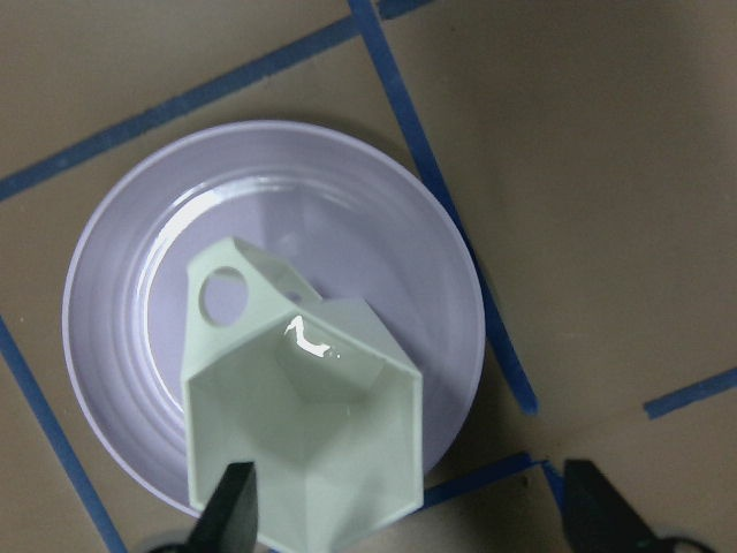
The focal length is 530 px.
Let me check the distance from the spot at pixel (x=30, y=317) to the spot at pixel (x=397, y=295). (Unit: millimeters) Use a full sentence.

The actual distance between the spot at pixel (x=30, y=317) and the spot at pixel (x=397, y=295) is close to 192 mm.

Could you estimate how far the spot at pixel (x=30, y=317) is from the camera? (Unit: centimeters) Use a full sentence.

The spot at pixel (x=30, y=317) sits 27.7 cm from the camera.

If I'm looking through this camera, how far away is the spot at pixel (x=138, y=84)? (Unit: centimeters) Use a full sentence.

From the viewpoint of this photo, the spot at pixel (x=138, y=84) is 25.8 cm away.

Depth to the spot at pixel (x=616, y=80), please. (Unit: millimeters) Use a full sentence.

The camera sees the spot at pixel (x=616, y=80) at a depth of 254 mm.

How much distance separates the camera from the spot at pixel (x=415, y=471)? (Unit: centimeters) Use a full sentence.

The estimated depth of the spot at pixel (x=415, y=471) from the camera is 17.5 cm.

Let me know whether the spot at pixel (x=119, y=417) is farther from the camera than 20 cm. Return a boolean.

true

